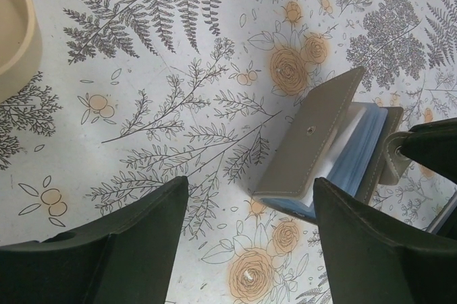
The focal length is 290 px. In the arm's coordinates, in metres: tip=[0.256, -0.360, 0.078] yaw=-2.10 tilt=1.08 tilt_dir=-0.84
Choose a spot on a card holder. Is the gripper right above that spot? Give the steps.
Card holder: at (286, 182)
Where the gripper would land: (202, 181)
Gap right in the image ≈ 0.041 m
Gap up in the image ≈ 0.000 m
Image right, in the arm's axes = (cos(yaw), sin(yaw)) = (cos(-2.10), sin(-2.10)) = (-0.505, -0.863)
Image up, in the arm's axes = (-sin(yaw), cos(yaw)) = (0.863, -0.505)
Move = gap right × image right + gap up × image up = 0.041 × (-0.505, -0.863) + 0.000 × (0.863, -0.505) = (-0.021, -0.035) m
Goal = tip + move = (0.256, -0.360) + (-0.021, -0.035) = (0.235, -0.395) m
Distance to move = √((-0.021)² + (-0.035)²) = 0.041 m
Lined up (within 0.02 m)? 0.041 ≥ 0.02, so no
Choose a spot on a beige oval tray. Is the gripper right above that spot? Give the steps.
Beige oval tray: at (4, 36)
Where the gripper would land: (202, 181)
Gap right in the image ≈ -0.118 m
Gap up in the image ≈ 0.079 m
Image right, in the arm's axes = (cos(yaw), sin(yaw)) = (cos(-2.10), sin(-2.10)) = (-0.505, -0.863)
Image up, in the arm's axes = (-sin(yaw), cos(yaw)) = (0.863, -0.505)
Move = gap right × image right + gap up × image up = -0.118 × (-0.505, -0.863) + 0.079 × (0.863, -0.505) = (0.128, 0.062) m
Goal = tip + move = (0.256, -0.360) + (0.128, 0.062) = (0.384, -0.298) m
Distance to move = √(0.128² + 0.062²) = 0.142 m
Lined up (within 0.02 m)? 0.142 ≥ 0.02, so no
